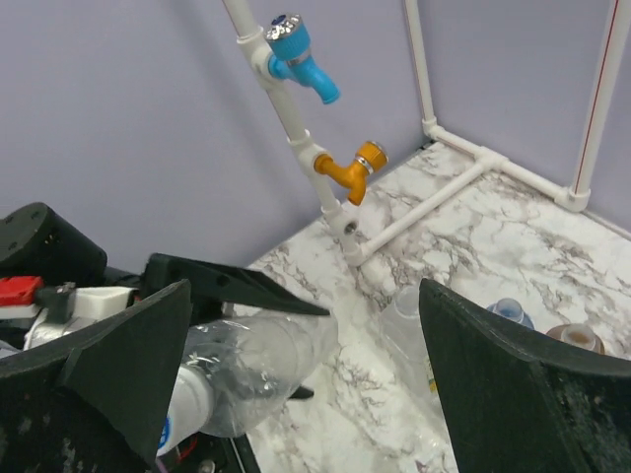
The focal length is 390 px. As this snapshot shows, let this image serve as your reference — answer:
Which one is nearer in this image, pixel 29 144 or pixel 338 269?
pixel 29 144

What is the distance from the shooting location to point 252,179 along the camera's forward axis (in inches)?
31.27

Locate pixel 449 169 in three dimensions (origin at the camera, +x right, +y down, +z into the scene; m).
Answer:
(0.292, -0.155, 0.864)

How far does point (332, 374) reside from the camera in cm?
65.6

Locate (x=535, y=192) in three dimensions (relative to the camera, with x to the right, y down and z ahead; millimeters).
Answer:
(426, -92, 752)

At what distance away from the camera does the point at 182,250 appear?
0.804 m

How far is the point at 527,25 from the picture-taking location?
1.895 feet

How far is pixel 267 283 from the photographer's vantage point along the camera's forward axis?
1.021 ft

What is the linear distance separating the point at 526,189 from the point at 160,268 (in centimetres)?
74.3

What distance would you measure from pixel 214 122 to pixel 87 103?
0.648 ft

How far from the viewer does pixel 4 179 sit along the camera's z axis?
1.887ft

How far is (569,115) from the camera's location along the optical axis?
2.006ft

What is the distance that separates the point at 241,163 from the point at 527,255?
55.7 centimetres

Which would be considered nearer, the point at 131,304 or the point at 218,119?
the point at 131,304

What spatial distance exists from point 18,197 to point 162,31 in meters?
0.342

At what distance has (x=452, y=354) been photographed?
0.362 feet

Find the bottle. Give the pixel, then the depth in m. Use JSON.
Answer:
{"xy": [257, 370], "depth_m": 0.194}

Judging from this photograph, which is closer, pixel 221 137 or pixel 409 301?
pixel 409 301
